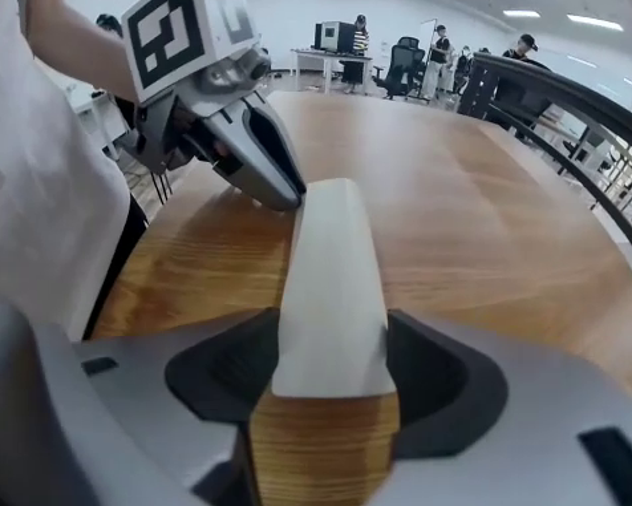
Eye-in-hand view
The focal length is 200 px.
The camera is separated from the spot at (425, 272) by 15.8 cm.
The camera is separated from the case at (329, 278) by 12.1 cm.
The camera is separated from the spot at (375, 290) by 11.6 cm.
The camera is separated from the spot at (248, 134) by 13.4 cm.
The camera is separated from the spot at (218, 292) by 14.7 cm.
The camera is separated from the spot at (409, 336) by 7.9 cm.
